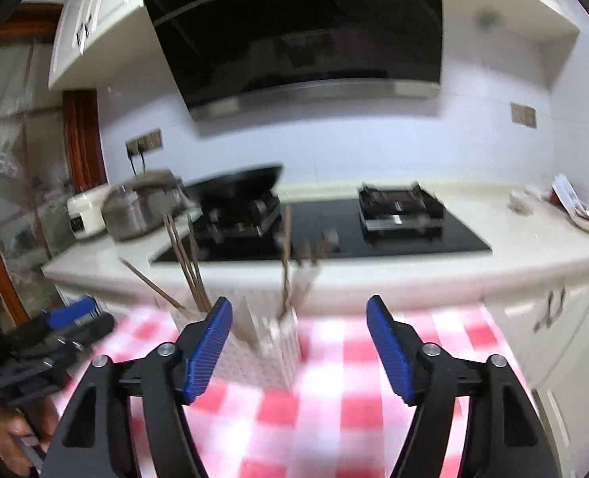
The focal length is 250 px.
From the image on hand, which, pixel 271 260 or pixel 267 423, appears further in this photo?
pixel 271 260

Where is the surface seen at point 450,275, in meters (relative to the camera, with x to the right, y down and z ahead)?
(0.266, 0.061, 0.354)

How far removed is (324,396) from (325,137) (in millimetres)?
821

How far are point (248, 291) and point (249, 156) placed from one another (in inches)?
28.56

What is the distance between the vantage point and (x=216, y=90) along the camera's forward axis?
2.319 ft

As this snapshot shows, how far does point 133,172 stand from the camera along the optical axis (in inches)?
40.76

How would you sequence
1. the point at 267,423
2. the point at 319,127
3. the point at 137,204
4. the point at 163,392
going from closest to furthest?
1. the point at 163,392
2. the point at 267,423
3. the point at 137,204
4. the point at 319,127

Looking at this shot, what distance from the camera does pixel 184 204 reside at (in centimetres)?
99.8

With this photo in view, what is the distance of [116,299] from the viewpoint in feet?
1.877

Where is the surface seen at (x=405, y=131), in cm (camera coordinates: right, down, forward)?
(41.0, -40.2, 78.3)

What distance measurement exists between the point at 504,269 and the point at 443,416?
0.448 meters

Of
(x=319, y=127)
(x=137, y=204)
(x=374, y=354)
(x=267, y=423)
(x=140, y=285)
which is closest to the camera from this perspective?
(x=267, y=423)

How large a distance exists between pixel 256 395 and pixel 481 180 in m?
1.075

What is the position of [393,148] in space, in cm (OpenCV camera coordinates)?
(36.8, -33.7, 81.9)

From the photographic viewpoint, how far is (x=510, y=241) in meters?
0.408

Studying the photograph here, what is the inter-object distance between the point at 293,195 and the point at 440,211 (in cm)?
55.5

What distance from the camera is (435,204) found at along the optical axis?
20.70 inches

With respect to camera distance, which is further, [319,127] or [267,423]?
[319,127]

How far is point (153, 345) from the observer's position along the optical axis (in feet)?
1.343

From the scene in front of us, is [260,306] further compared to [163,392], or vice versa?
[260,306]

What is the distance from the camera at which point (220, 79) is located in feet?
2.203

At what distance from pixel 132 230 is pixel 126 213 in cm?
6.6

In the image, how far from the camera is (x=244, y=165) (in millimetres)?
942
